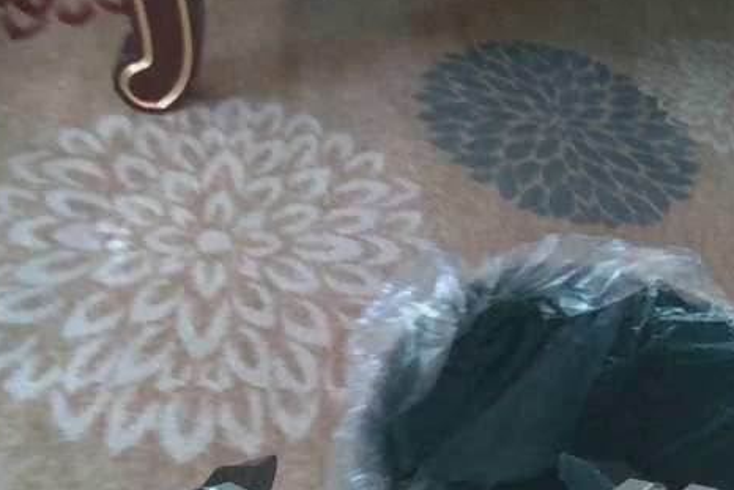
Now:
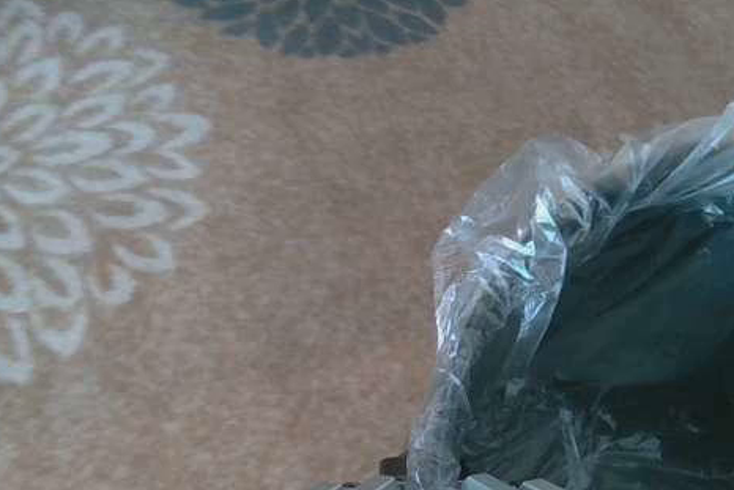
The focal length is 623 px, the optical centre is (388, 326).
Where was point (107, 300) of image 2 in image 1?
[337, 396]
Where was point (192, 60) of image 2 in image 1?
[441, 196]
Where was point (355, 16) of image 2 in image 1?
[587, 189]
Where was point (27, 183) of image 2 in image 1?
[285, 271]
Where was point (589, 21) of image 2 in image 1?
out of view
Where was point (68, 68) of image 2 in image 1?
[335, 179]
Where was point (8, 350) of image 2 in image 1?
[244, 420]
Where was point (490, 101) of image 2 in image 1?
hidden
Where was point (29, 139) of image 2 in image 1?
[293, 232]
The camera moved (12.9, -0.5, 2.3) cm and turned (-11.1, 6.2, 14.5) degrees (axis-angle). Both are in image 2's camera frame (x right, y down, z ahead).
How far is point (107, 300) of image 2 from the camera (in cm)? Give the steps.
Same point in image 1: (337, 396)
Lens distortion: small
With the camera's turn undone = (337, 396) rotated by (11.1, -6.2, -14.5) degrees = (273, 295)
Parallax in x = 273 - 107 = 166 px
Pixels from centre = 273 - 388 = -115 px
Depth = (focal length * move right - pixels from centre * move ahead) / parallax = (623 * 12.9 - (-115) * 2.3) / 166 = (8036.7 - (-264.5)) / 166 = 8301.2 / 166 = 50.0 cm
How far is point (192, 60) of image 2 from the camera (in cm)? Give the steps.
Same point in image 1: (441, 196)
Lens distortion: small
With the camera's turn undone = (441, 196) rotated by (11.1, -6.2, -14.5) degrees = (323, 63)
Parallax in x = 323 - 192 = 131 px
Pixels from centre = 323 - 388 = -65 px
Depth = (focal length * move right - pixels from centre * move ahead) / parallax = (623 * 12.9 - (-65) * 2.3) / 131 = (8036.7 - (-149.5)) / 131 = 8186.2 / 131 = 62.5 cm
